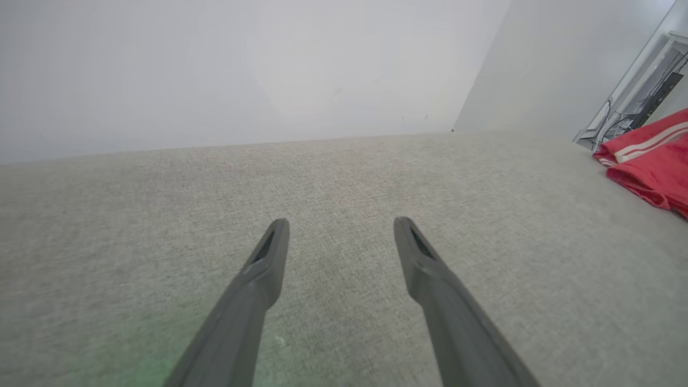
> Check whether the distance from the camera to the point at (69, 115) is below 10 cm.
no
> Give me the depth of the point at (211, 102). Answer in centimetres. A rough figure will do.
It's roughly 35 cm from the lens.
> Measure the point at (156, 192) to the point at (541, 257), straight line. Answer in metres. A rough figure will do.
~0.25 m
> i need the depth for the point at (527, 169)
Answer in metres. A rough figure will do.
Looks like 0.28 m.
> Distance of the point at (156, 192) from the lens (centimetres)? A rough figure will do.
Its depth is about 16 cm.
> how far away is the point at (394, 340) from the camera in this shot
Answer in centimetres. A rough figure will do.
11 cm, roughly.
